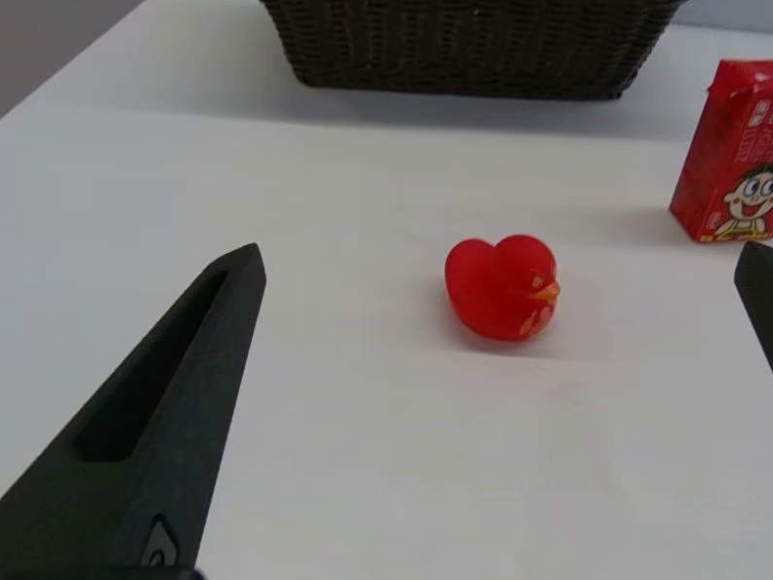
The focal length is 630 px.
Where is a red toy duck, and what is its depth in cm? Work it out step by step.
Pixel: (497, 276)
Endpoints: (448, 294), (557, 285)
Span in the image = √((557 - 448)² + (294 - 285)²) = 109 px
Real span ≈ 4.4 cm
Depth = focal length · real span / span in the image = 630 · 4.4 / 109 = 25.4 cm
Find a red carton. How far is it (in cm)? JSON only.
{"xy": [770, 105], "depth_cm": 27.6}
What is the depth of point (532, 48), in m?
0.394
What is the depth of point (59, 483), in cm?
6.9
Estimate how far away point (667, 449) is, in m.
0.227
